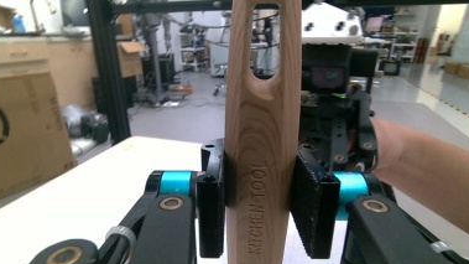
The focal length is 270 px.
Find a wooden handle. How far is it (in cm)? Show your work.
Pixel: (261, 123)
Endpoints: (226, 146), (296, 150)
Apparent size = √((296 - 226)² + (150 - 146)²) = 70 px
True size ≈ 2.4 cm
Distance = focal length · true size / apparent size = 270 · 2.4 / 70 = 9.3 cm
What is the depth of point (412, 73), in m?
4.98
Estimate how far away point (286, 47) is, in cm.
8.1
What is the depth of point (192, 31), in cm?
487.3
